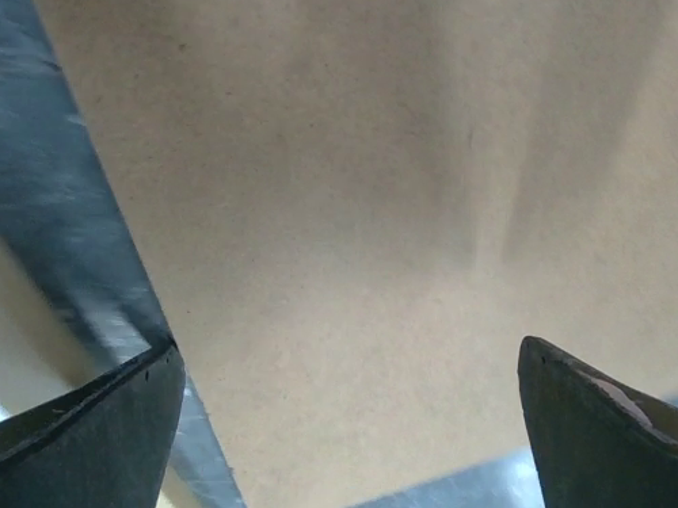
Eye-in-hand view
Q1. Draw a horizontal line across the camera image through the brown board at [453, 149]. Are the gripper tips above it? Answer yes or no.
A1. No.

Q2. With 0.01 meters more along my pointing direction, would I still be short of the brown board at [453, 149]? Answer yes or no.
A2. Yes.

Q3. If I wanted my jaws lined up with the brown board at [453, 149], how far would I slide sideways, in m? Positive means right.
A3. 0.024

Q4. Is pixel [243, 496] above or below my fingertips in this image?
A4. Below.

